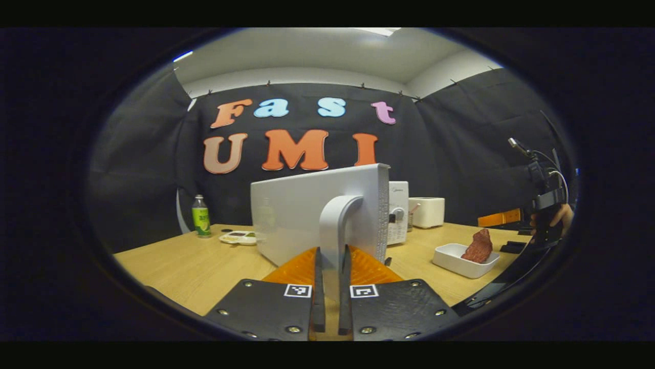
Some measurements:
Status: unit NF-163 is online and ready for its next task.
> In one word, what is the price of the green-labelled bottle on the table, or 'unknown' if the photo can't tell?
Unknown
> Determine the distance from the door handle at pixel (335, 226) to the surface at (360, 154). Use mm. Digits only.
811
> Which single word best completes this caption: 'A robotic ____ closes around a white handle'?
Gripper
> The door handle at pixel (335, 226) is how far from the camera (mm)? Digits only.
113
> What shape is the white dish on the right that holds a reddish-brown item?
It is a shallow rectangle with rounded corners.
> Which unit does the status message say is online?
The status message says unit NF-163 is online.
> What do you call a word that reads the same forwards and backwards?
A palindrome
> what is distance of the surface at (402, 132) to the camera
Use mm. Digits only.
860
